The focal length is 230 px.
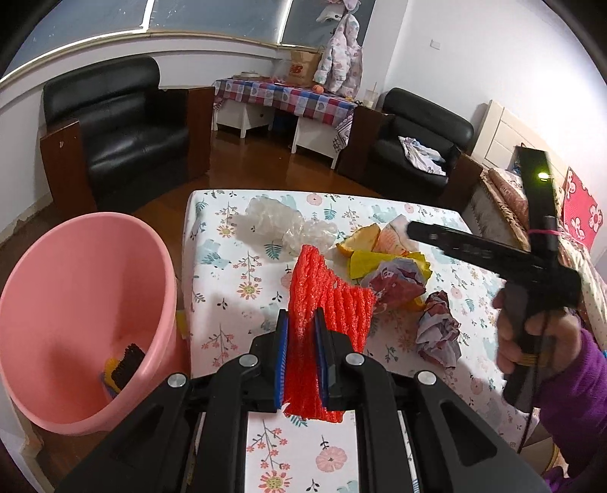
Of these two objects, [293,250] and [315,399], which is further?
[293,250]

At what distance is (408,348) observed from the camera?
20.4 cm

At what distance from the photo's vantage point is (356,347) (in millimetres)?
123

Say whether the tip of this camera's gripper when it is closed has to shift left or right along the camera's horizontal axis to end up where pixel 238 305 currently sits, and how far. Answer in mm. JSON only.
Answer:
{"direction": "left", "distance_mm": 56}

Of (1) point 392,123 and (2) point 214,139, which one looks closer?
(1) point 392,123

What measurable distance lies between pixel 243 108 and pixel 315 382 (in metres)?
2.129

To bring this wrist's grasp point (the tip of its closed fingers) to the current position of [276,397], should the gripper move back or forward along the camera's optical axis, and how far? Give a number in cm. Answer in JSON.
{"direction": "back", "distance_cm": 6.4}

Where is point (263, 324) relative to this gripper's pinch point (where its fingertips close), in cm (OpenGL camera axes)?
(-3.3, -2.2, -6.2)

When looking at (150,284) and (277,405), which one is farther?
(150,284)

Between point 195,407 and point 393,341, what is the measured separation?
0.639ft

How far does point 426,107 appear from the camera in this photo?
56.09 inches

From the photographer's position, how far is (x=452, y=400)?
0.050 metres

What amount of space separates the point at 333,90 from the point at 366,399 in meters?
2.137

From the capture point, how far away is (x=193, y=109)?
2.927 feet

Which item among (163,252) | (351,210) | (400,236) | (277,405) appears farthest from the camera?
(351,210)

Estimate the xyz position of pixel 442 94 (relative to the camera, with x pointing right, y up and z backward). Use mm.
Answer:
(1212, 1403, -1379)

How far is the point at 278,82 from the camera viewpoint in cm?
159.2

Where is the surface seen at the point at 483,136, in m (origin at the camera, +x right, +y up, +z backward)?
(1.490, 0.993, -1.286)

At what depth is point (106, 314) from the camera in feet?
0.801

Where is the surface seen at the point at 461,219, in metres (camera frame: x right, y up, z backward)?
(0.354, 0.084, -0.429)

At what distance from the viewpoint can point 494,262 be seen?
123 mm

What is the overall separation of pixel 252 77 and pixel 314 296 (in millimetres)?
2369

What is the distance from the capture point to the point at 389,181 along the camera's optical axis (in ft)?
4.698

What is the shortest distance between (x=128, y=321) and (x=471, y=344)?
0.474 metres

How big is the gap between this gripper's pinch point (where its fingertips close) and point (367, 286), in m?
0.096

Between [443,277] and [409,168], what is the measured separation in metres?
1.236

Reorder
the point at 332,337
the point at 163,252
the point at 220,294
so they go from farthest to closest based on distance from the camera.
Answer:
the point at 220,294, the point at 163,252, the point at 332,337
